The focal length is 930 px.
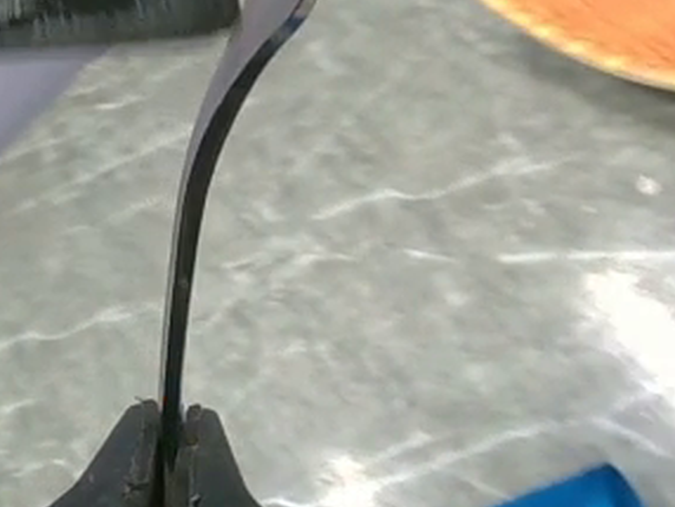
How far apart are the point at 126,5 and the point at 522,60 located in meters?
0.416

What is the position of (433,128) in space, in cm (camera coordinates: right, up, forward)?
(4.5, 6.1, 47.3)

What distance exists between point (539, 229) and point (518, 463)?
10.3 centimetres

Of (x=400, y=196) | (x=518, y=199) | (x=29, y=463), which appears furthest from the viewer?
(x=29, y=463)

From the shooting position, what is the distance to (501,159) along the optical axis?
1.468ft

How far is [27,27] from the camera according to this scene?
2.67 inches

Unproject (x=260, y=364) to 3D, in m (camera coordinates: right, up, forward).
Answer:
(-0.039, -0.056, 0.464)

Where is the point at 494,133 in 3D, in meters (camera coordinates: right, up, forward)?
(0.072, 0.056, 0.454)

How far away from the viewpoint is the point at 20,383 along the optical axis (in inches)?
21.28

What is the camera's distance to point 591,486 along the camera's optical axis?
1.124 ft

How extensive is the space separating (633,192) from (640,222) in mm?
15

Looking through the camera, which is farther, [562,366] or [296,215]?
[296,215]

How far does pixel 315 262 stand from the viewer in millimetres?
473

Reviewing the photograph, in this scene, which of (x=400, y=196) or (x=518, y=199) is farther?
(x=400, y=196)

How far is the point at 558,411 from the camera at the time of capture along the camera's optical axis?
0.389 metres

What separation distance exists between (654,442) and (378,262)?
5.89 inches

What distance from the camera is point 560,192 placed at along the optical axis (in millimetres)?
427

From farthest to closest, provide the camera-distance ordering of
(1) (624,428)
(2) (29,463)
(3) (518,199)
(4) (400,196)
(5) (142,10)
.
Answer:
1. (2) (29,463)
2. (4) (400,196)
3. (3) (518,199)
4. (1) (624,428)
5. (5) (142,10)

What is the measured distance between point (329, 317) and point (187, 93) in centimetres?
18.9

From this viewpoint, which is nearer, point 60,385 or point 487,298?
point 487,298

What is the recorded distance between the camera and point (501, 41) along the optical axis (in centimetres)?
47.3

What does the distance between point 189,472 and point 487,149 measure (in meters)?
0.363

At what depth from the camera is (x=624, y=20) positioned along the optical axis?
1.389 feet
